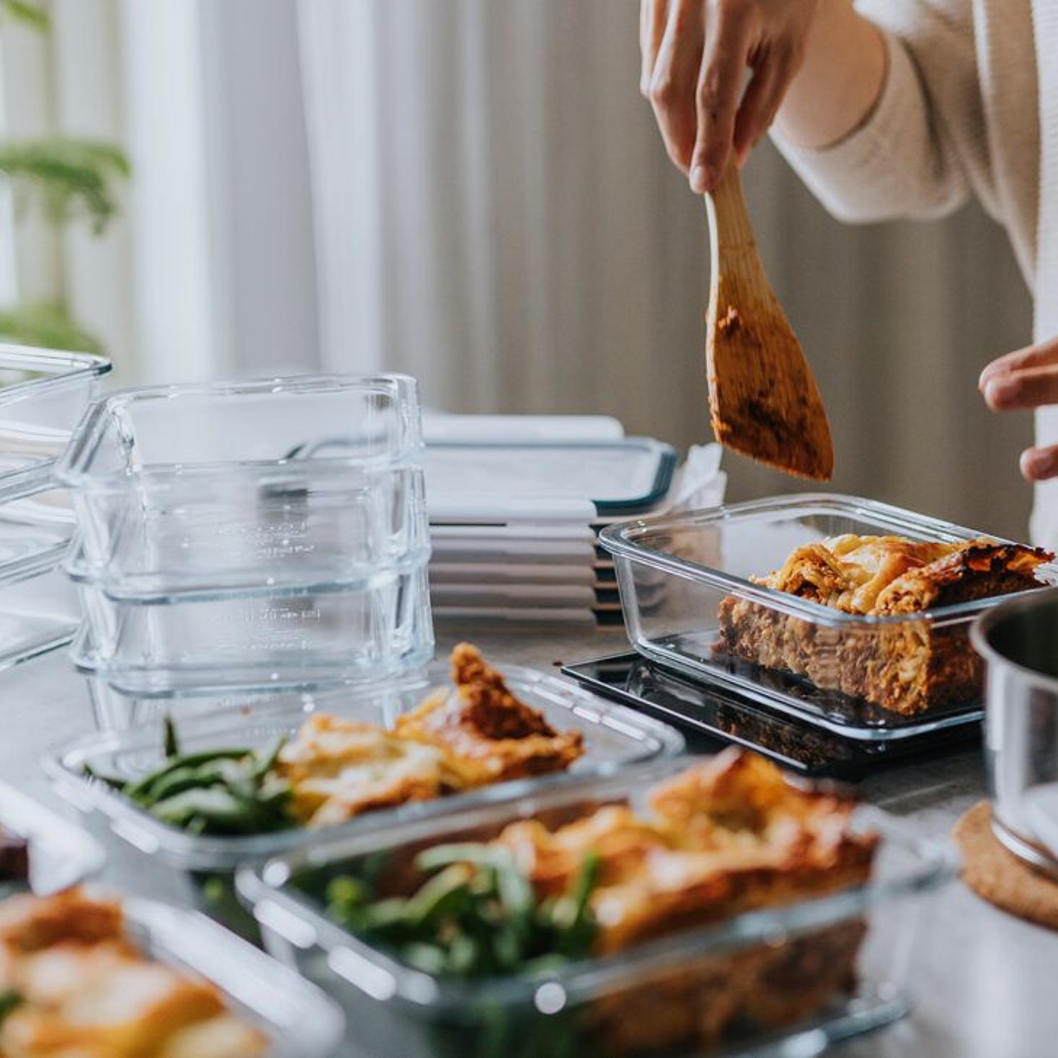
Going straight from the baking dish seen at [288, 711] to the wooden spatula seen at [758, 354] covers two hundred sixty-five millimetres.
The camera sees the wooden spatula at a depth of one thousand one hundred fifty-eight millimetres.
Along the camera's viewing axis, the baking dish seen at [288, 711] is one thousand sixteen millimetres out.
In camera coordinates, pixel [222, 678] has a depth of one thousand seventy-one millimetres.
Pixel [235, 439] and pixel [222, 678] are one hundred sixty-five millimetres apart.
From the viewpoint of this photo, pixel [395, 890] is eight hundred fifty-two millimetres away.
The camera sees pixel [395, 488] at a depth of one thousand one hundred nine millimetres.
